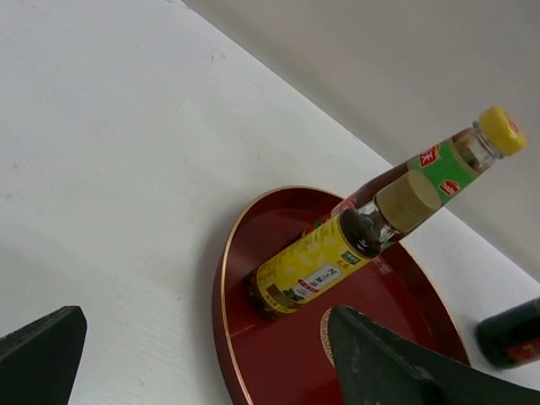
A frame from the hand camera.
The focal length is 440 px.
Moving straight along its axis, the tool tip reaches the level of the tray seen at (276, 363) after 7.4 cm.
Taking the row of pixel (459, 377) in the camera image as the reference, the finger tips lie above it.
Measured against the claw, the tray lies right.
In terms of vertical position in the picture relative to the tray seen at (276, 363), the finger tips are further up.
